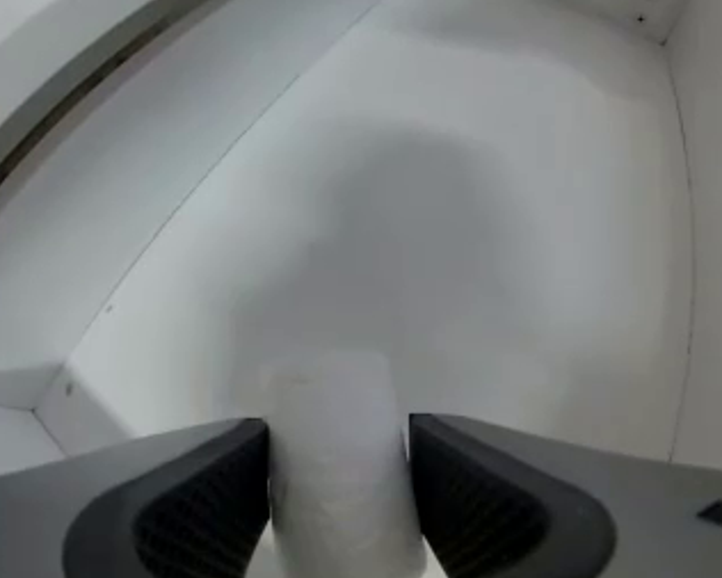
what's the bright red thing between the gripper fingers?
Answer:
it's white, not red; looks like a cylinder
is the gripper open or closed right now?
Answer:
partly open, closed around an object
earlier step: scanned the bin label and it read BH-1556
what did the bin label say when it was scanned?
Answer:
BH-1556
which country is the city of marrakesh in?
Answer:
morocco
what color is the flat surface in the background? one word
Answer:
white
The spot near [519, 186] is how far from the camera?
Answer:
~178 millimeters
